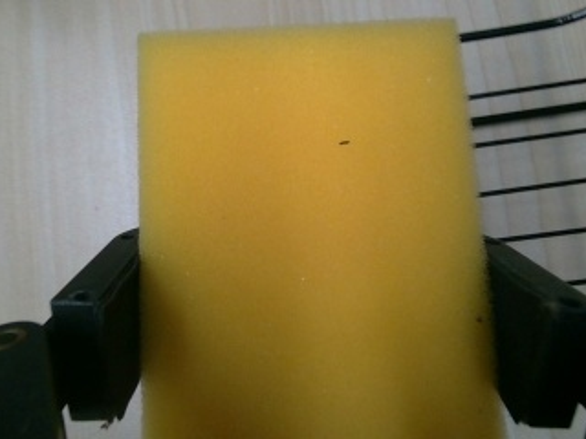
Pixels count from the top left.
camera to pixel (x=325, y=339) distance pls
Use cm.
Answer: I'd estimate 7.5 cm.
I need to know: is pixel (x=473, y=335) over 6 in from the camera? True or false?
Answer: False.
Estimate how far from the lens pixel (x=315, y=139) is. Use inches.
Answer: Depth: 2.8 in.
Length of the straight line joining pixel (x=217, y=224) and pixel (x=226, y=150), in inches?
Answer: Looks like 0.5 in.
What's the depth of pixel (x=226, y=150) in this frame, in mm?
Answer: Estimated at 73 mm.
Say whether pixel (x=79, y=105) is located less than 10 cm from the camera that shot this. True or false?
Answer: False.
